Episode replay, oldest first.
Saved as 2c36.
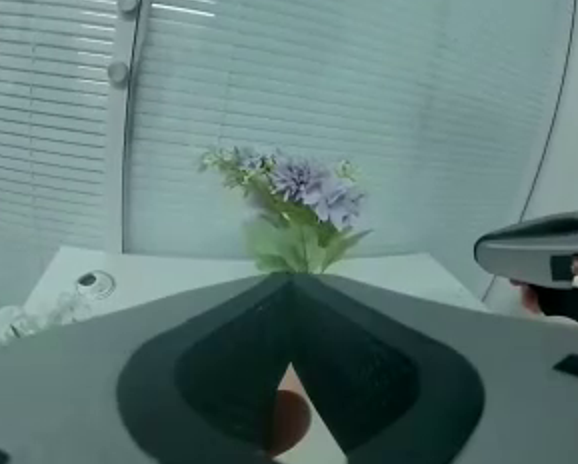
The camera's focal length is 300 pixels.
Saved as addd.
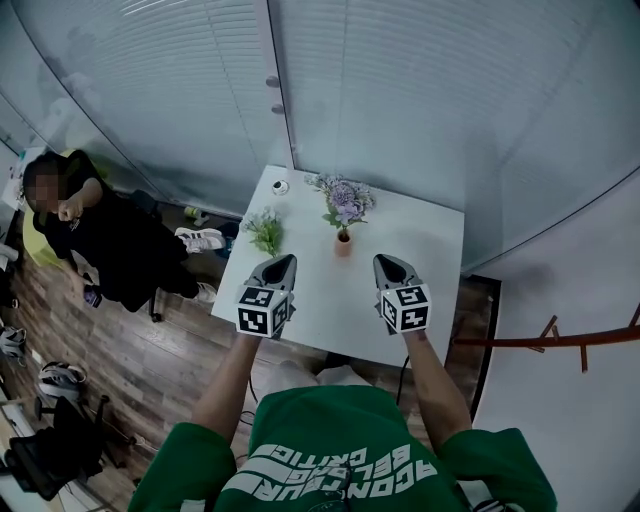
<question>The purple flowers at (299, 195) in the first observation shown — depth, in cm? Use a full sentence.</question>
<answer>The camera is separated from the purple flowers at (299, 195) in the first observation shown by 28.4 cm.</answer>
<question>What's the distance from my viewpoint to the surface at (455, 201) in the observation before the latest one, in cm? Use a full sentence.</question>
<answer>From the lens, the surface at (455, 201) in the observation before the latest one is about 71.7 cm away.</answer>
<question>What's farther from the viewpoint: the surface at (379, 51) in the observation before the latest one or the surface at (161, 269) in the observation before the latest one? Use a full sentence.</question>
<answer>Checking the surface at (379, 51) in the observation before the latest one against the surface at (161, 269) in the observation before the latest one, the farther from the camera turns out to be the surface at (161, 269) in the observation before the latest one.</answer>
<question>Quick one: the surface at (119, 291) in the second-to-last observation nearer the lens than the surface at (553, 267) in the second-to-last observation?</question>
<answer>No.</answer>
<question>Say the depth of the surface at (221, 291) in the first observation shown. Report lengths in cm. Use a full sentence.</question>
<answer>Looking through the camera, the surface at (221, 291) in the first observation shown is about 9.9 cm away.</answer>
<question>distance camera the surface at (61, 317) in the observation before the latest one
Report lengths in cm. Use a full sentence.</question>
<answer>The range from the camera to the surface at (61, 317) in the observation before the latest one is 38.9 cm.</answer>
